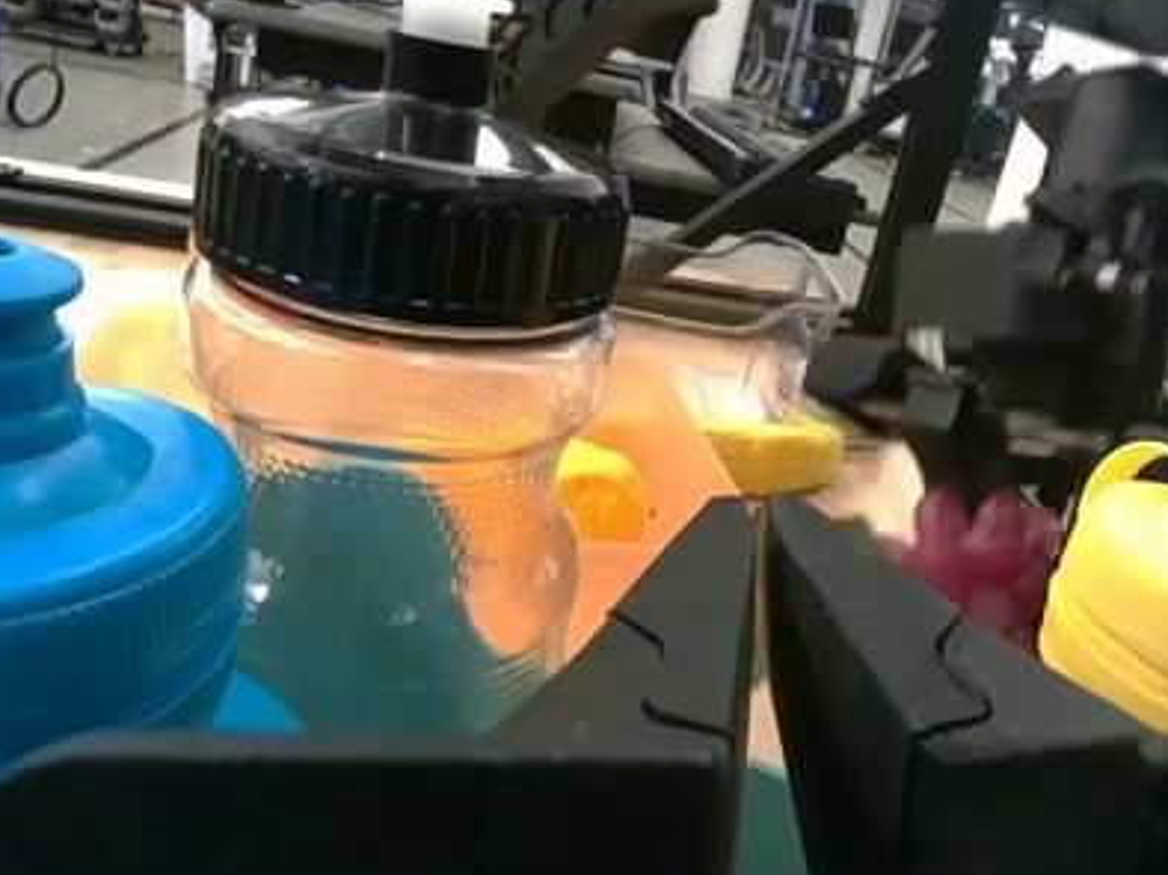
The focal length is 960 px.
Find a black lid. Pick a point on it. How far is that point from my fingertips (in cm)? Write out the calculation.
Where the fingertips would meet: pixel (761, 530), depth ≈ 11.0 cm
Black lid: pixel (389, 206), depth ≈ 12.8 cm
Forward = object depth - fingertip depth = 12.8 - 11.0 = 1.8 cm
Right of the fingertips ≈ -4.8 cm
Down from the fingertips ≈ -4.0 cm
Total distance = sqrt(forward^2 + right^2 + down^2) = sqrt(1.8^2 + (-4.8)^2 + (-4.0)^2) = 6.5 cm
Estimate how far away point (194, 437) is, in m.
0.108
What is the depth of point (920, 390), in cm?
33.2
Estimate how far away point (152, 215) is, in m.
0.718
